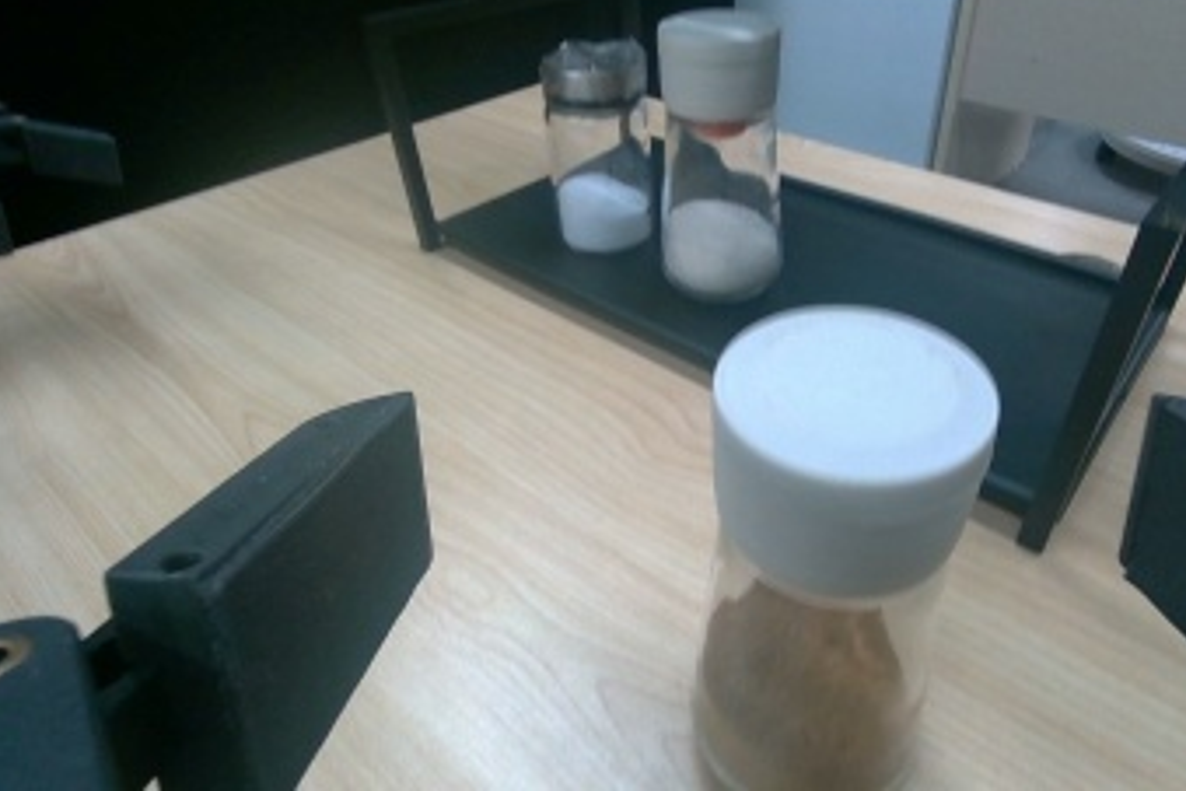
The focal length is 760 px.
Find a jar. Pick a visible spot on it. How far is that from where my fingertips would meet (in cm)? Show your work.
Where the fingertips would meet: at (767, 416), depth ≈ 11.2 cm
Jar: at (718, 43), depth ≈ 35.5 cm
Forward = object depth - fingertip depth = 35.5 - 11.2 = 24.3 cm
Right of the fingertips ≈ -0.3 cm
Down from the fingertips ≈ -16.0 cm
Distance = sqrt(forward^2 + right^2 + down^2) = sqrt(24.3^2 + (-0.3)^2 + (-16.0)^2) = 29.1 cm
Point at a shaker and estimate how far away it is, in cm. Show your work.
Position in the image: (589, 68)
Edges: (592, 44), (601, 251)
Size in the image = sqrt((601 - 592)^2 + (251 - 44)^2) = 207 px
Physical size ≈ 12.2 cm
Distance = focal length * physical size / size in the image = 760 * 12.2 / 207 = 44.8 cm
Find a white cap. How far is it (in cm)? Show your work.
Position in the image: (851, 393)
Edges: (857, 309), (857, 596)
Size in the image = 596 - 309 = 287 px
Physical size ≈ 6.9 cm
Distance = focal length * physical size / size in the image = 760 * 6.9 / 287 = 18.3 cm
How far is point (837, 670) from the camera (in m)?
0.190
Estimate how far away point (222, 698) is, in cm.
6.1
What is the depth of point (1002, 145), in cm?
211.5
